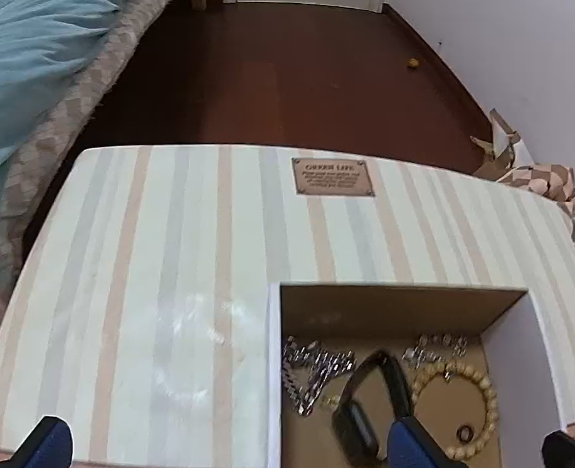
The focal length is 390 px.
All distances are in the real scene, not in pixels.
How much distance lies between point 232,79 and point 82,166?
110.8cm

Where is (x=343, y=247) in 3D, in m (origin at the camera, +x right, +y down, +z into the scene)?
(0.046, 0.011, 0.317)

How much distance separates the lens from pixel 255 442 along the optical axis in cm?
21.5

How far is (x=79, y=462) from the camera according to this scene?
0.19 meters

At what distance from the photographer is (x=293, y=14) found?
1.89 m

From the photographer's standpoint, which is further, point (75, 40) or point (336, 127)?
point (336, 127)

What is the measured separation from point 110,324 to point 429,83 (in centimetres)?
162.5

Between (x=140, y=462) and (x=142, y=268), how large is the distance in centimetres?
14.9

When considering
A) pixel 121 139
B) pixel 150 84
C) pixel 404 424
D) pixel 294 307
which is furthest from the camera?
pixel 150 84

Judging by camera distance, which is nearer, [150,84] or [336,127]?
[336,127]

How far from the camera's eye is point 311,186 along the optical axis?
358mm

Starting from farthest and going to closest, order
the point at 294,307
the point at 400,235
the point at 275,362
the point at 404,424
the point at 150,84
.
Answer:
1. the point at 150,84
2. the point at 400,235
3. the point at 294,307
4. the point at 275,362
5. the point at 404,424

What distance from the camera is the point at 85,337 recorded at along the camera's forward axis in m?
0.25

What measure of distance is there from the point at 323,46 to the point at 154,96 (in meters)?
0.81

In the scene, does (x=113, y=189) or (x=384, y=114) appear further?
(x=384, y=114)

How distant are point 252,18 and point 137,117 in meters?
1.03

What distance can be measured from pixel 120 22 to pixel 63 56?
0.30 m

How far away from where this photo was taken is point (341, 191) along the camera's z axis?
358 millimetres

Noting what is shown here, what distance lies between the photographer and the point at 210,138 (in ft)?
3.65

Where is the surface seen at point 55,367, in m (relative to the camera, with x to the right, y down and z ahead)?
(-0.166, 0.092, 0.228)

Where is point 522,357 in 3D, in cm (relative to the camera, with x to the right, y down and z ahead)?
(16.5, 7.4, 22.0)

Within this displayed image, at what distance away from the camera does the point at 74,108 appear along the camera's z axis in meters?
0.47

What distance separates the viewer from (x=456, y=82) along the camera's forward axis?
1.41m
